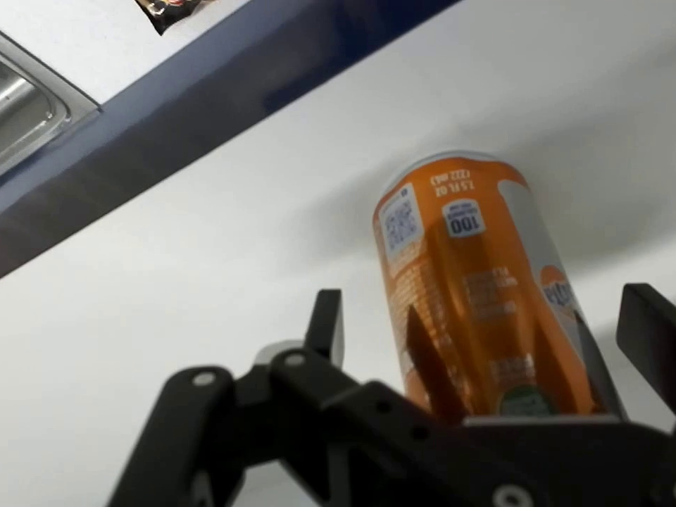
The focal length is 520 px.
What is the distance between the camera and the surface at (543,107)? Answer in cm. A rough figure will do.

16 cm.

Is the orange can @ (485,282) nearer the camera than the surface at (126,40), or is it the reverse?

The orange can @ (485,282).

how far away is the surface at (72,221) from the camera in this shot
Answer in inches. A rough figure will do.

7 in.

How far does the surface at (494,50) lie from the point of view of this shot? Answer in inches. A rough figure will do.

6 in.

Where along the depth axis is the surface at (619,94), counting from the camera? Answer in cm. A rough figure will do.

16 cm.

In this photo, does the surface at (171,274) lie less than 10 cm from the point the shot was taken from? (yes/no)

No.

